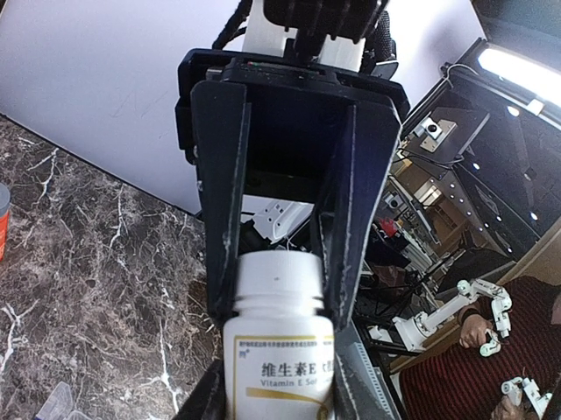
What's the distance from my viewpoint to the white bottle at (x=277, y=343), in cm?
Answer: The white bottle at (x=277, y=343) sits about 7.2 centimetres away.
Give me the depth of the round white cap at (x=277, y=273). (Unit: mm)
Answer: 81 millimetres, roughly.
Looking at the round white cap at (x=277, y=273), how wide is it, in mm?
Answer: I'd estimate 13 millimetres.
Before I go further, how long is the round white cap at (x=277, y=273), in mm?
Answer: About 25 millimetres, I think.
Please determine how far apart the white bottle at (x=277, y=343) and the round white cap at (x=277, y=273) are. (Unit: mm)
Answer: It comes to 19 millimetres.
